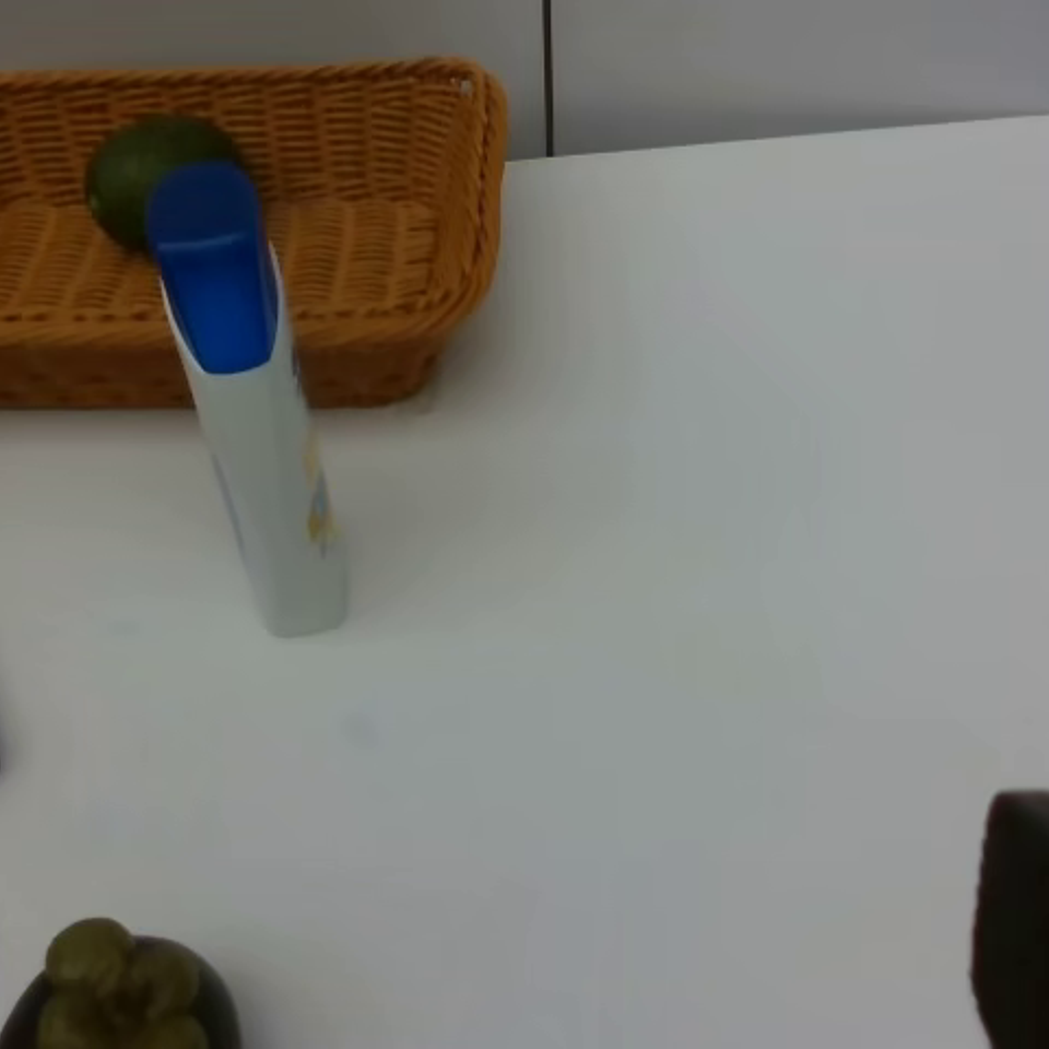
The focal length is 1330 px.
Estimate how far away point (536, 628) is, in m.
0.464
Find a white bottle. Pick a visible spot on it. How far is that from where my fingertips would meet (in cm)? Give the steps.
Where the fingertips would meet: pixel (473, 858), depth ≈ 12.0 cm
White bottle: pixel (219, 274), depth ≈ 35.6 cm
Ahead = object depth - fingertip depth = 35.6 - 12.0 = 23.6 cm
Right of the fingertips ≈ -6.3 cm
Down from the fingertips ≈ -9.7 cm
Distance = sqrt(ahead^2 + right^2 + down^2) = sqrt(23.6^2 + (-6.3)^2 + (-9.7)^2) = 26.3 cm
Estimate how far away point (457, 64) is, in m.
0.604
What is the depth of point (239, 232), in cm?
35.8
